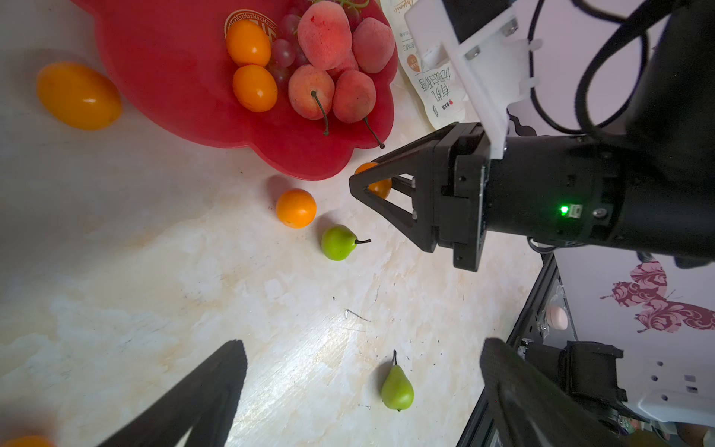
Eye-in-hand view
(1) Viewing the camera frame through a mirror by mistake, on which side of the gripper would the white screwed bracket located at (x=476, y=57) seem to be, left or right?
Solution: left
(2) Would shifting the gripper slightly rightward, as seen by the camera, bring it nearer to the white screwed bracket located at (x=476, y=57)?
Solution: yes
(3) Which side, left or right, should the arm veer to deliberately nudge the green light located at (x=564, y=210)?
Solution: right
